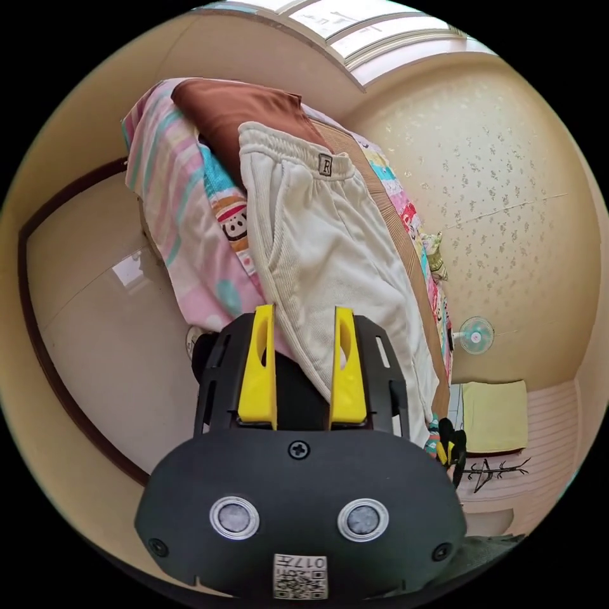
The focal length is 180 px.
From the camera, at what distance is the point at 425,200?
4.321 ft

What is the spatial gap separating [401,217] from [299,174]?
3.382ft

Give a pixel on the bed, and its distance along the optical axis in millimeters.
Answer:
(184, 209), 233 millimeters

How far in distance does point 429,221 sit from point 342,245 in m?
1.749

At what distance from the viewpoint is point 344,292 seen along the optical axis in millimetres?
321

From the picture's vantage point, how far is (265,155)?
0.178 m

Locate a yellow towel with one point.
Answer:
(495, 415)

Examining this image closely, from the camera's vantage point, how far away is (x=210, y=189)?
199mm

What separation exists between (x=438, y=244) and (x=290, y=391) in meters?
1.767

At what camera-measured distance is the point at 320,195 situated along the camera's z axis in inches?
12.42

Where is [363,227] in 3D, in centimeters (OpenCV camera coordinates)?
(14.5, -21.7, 42.4)

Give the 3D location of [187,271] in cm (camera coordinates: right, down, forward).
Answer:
(-26.9, -8.8, 34.3)

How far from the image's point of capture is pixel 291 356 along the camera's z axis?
27.6 cm

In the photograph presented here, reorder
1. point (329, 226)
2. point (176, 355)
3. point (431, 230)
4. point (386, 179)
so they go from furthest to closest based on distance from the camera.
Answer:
1. point (431, 230)
2. point (386, 179)
3. point (176, 355)
4. point (329, 226)

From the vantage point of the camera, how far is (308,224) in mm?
277

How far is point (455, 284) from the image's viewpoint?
156.5 cm

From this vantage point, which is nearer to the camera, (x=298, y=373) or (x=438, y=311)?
(x=298, y=373)

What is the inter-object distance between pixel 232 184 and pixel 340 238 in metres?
0.211

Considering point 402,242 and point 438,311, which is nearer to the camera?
point 402,242

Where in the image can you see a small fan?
[476,334]

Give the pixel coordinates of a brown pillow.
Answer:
(241,117)
